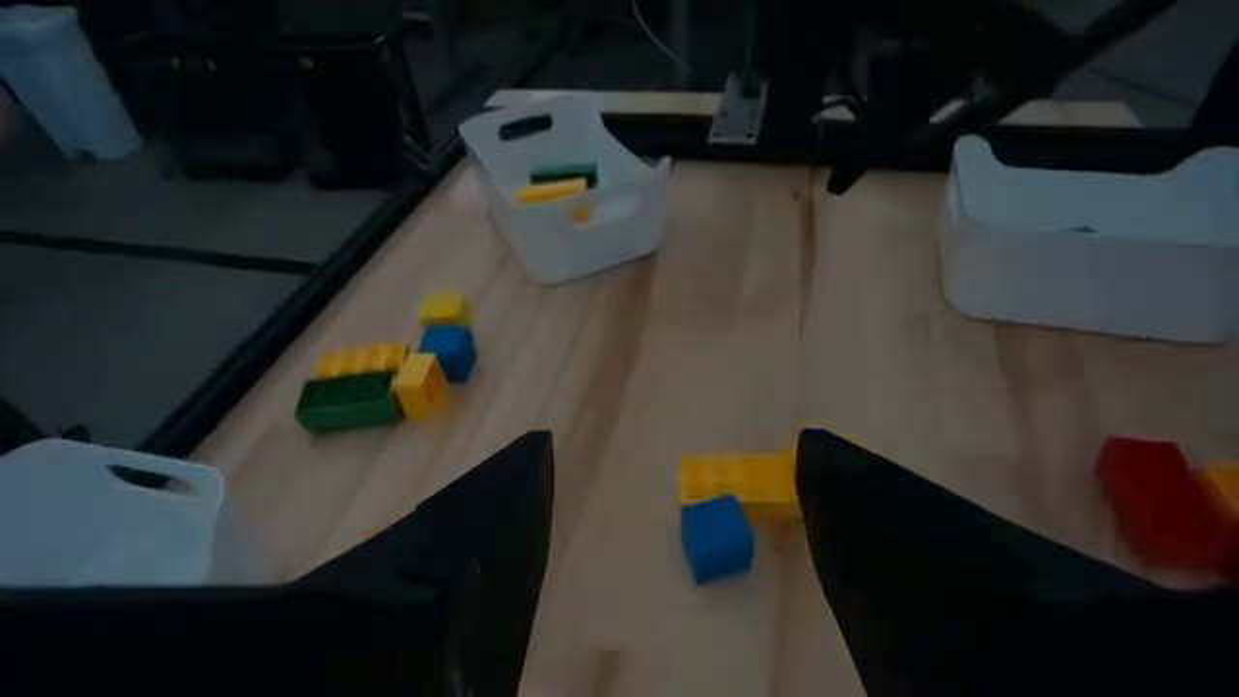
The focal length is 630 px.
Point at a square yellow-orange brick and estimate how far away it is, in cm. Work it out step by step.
Location: (419, 386)
Endpoints: (408, 357), (431, 414)
Apparent size = √((431 - 408)² + (414 - 357)²) = 61 px
Physical size ≈ 4.1 cm
Depth = focal length × physical size / apparent size = 630 × 4.1 / 61 = 42.3 cm
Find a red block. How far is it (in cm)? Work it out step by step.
Location: (1172, 523)
Endpoints: (1124, 531), (1197, 481)
Apparent size = √((1197 - 1124)² + (531 - 481)²) = 88 px
Physical size ≈ 4.5 cm
Depth = focal length × physical size / apparent size = 630 × 4.5 / 88 = 32.2 cm
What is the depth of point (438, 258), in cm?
56.8
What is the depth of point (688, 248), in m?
0.551
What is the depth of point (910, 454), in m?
0.374
